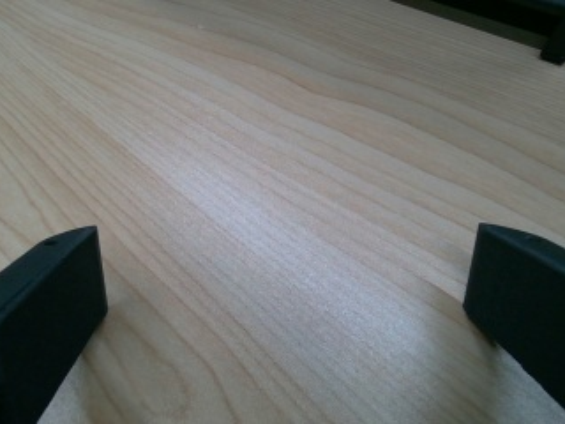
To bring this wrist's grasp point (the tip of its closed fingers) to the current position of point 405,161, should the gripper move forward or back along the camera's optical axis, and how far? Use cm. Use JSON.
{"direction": "forward", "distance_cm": 3.0}

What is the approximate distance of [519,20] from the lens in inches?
7.96

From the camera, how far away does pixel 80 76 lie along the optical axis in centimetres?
16.1

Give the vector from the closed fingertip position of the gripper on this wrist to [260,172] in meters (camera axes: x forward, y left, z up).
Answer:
(0.022, 0.007, 0.020)

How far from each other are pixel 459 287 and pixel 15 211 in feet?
0.456

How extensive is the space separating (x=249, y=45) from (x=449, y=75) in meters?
0.092

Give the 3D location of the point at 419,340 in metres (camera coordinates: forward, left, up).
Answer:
(0.103, -0.035, -0.033)

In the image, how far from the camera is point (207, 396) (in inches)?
3.56

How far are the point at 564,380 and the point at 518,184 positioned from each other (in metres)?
0.086

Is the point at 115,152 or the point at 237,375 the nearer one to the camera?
the point at 237,375

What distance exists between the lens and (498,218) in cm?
13.0

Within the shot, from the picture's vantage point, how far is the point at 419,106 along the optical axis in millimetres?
162

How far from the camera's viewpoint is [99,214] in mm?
119

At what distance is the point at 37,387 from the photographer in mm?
59

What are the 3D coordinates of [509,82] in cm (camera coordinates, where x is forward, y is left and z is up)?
(17.6, -9.8, 5.7)

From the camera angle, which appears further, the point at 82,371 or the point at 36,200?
the point at 36,200

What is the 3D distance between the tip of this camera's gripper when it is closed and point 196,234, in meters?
0.026

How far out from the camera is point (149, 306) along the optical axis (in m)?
0.103

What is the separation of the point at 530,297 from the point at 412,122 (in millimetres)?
95

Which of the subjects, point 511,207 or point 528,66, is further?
point 528,66

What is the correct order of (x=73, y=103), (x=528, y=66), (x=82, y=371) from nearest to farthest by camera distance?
(x=82, y=371) < (x=73, y=103) < (x=528, y=66)

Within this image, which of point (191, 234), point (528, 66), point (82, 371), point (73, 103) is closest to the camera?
point (82, 371)

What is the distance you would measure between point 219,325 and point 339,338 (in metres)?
0.032

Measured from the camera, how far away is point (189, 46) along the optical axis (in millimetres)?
180

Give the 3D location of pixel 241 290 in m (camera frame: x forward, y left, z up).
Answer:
(0.108, 0.012, -0.022)

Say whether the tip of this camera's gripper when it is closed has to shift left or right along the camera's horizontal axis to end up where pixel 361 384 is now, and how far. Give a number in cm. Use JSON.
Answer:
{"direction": "right", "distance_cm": 2.0}
